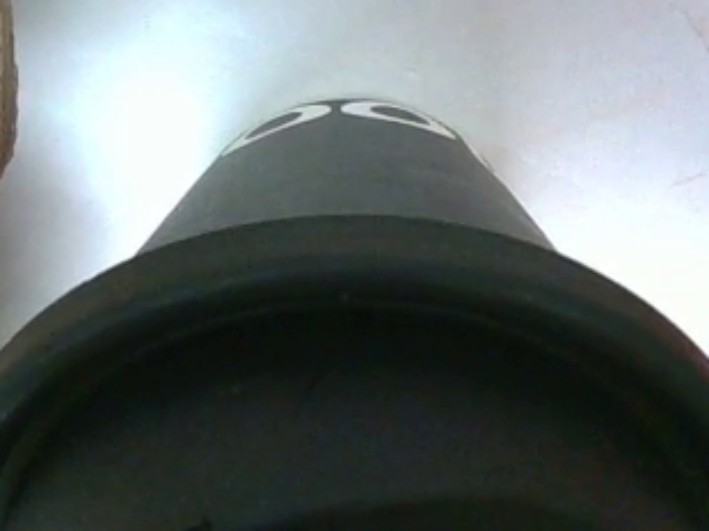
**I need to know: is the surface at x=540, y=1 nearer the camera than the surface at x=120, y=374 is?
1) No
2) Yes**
1)

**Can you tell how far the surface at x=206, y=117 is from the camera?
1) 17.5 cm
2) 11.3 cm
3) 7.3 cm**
1)

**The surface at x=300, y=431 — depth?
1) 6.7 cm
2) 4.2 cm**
1)

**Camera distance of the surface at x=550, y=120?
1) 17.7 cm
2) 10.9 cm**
1)

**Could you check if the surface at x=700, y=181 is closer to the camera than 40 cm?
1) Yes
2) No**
1)

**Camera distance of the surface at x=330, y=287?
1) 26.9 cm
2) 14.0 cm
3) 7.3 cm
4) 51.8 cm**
3)

